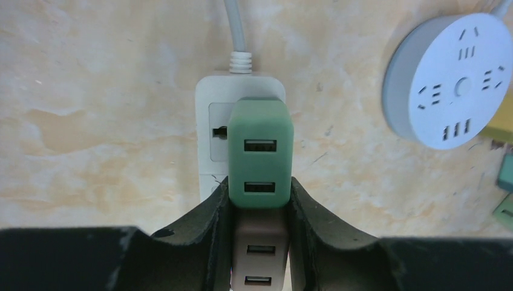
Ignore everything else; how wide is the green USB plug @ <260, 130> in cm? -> 2.5 centimeters
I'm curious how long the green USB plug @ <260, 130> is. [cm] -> 4.9 centimeters
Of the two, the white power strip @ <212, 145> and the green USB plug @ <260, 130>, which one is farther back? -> the white power strip
